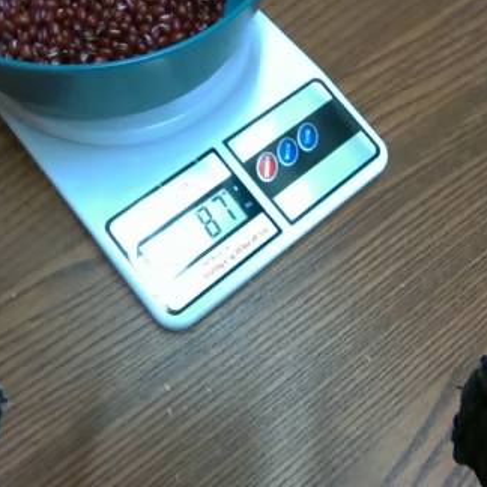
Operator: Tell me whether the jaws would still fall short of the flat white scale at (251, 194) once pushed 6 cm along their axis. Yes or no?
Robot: Yes
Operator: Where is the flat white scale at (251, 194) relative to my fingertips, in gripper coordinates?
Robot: 0.7 cm right, 2.5 cm down and 15.4 cm forward
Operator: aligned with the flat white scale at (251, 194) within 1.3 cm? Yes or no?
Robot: No
